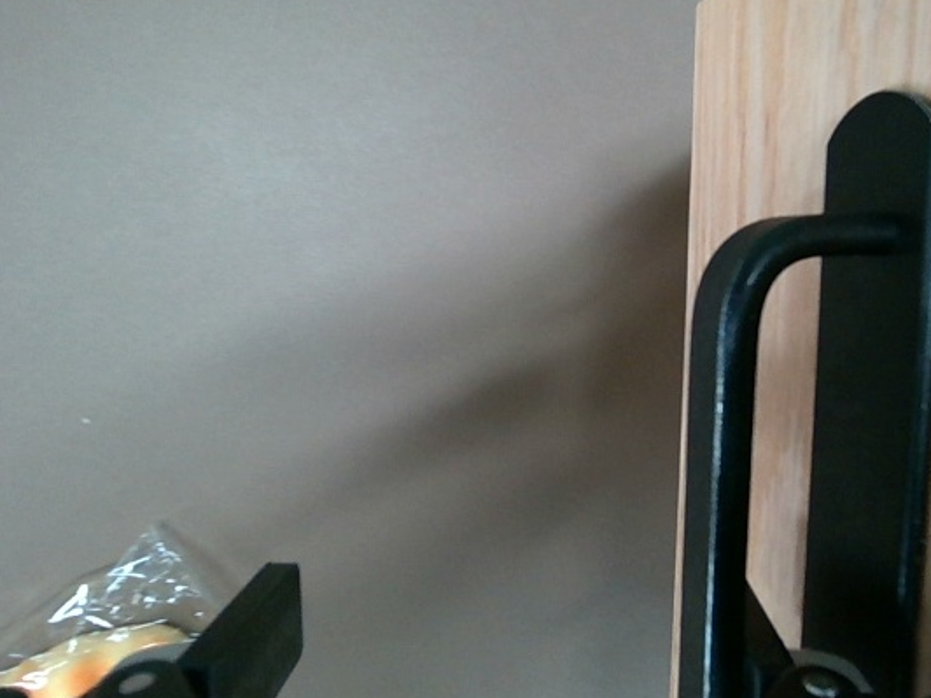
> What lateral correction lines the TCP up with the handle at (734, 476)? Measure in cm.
4.2 centimeters right.
